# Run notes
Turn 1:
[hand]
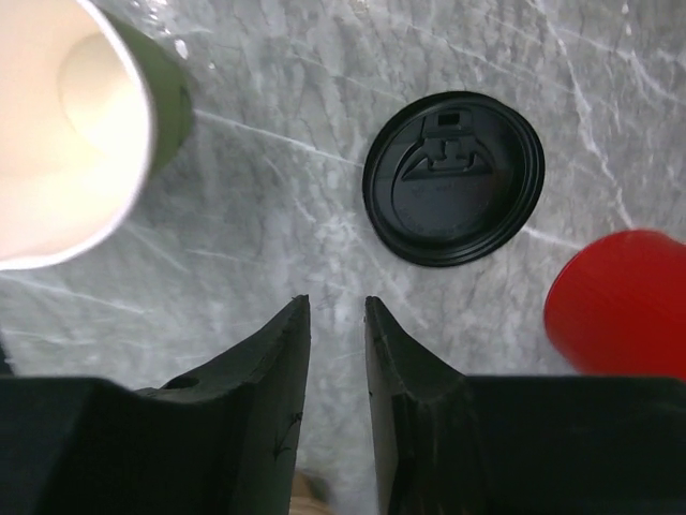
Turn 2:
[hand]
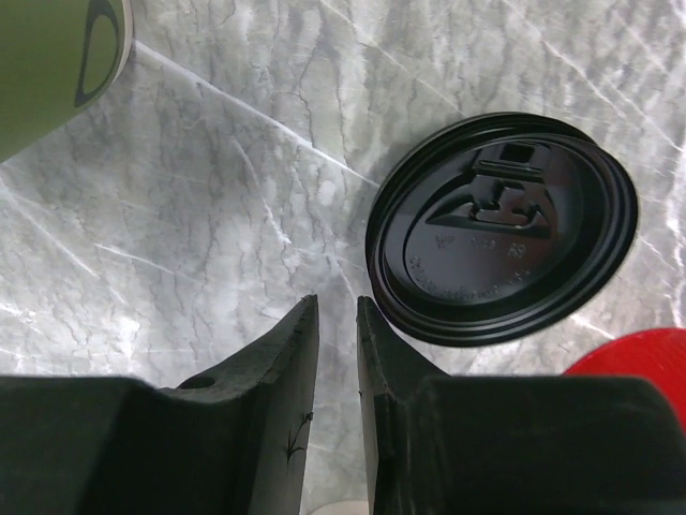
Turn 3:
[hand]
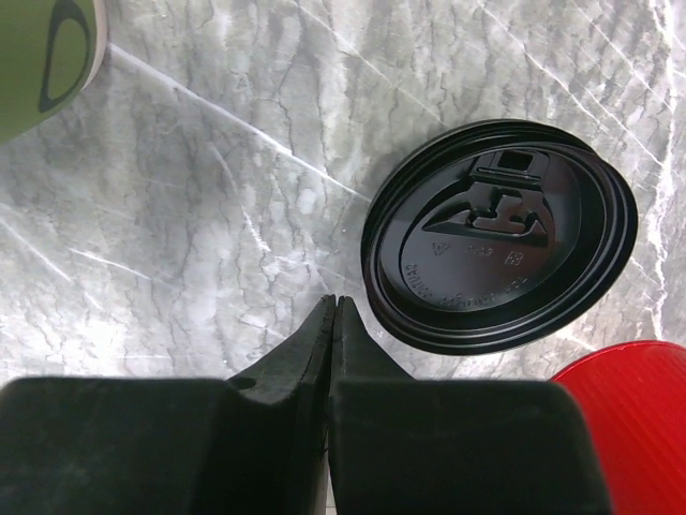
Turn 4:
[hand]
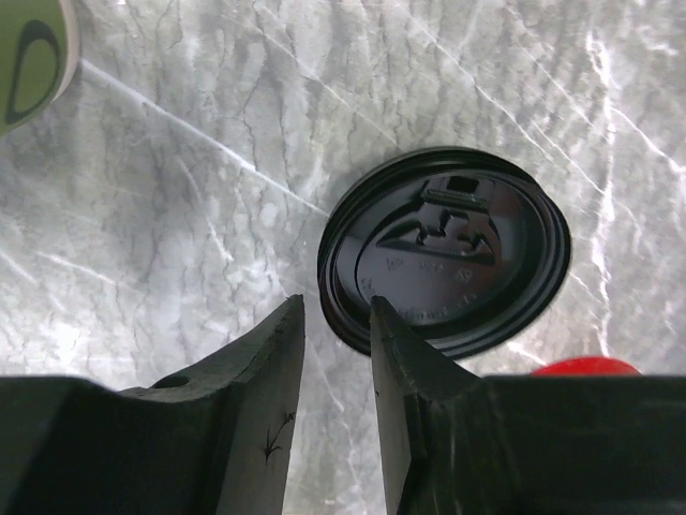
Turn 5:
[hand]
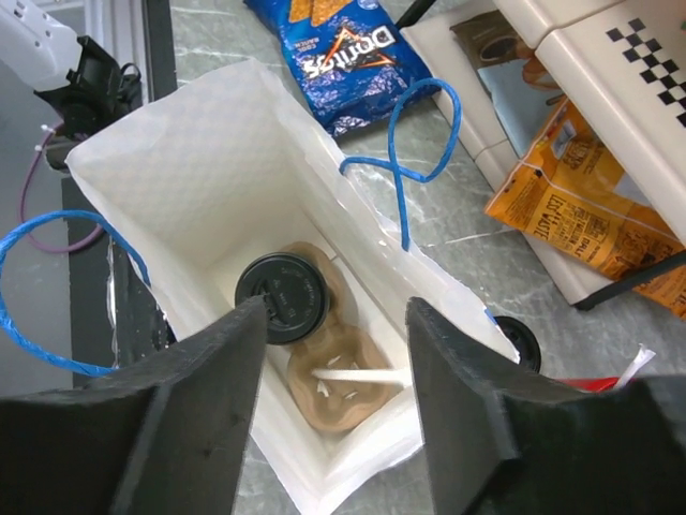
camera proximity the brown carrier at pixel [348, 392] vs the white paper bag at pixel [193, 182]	The white paper bag.
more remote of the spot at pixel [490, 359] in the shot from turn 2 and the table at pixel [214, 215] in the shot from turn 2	The spot at pixel [490, 359] in the shot from turn 2.
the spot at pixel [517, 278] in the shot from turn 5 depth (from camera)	54.5 cm.
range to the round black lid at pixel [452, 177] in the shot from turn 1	22.3 cm.
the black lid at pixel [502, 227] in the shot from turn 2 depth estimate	15.4 cm.
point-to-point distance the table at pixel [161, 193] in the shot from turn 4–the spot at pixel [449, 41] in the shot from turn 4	11.9 cm.
